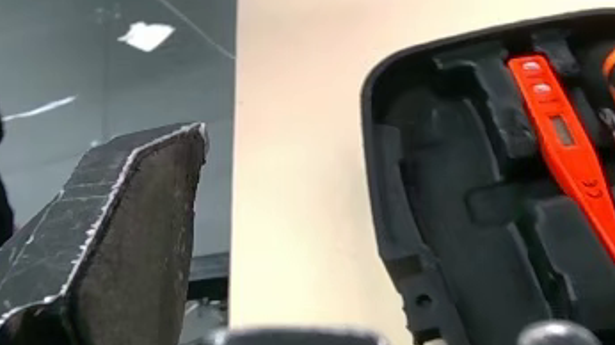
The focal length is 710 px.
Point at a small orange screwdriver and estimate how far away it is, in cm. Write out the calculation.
Position in the image: (566, 143)
Edge pixels: (567, 195), (606, 176)
Span in the image = √((606 - 567)² + (195 - 176)²) = 43 px
Actual span ≈ 1.7 cm
Distance = focal length × actual span / span in the image = 710 × 1.7 / 43 = 28.1 cm
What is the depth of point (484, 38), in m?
0.304
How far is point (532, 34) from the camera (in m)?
0.307
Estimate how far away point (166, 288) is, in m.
0.081
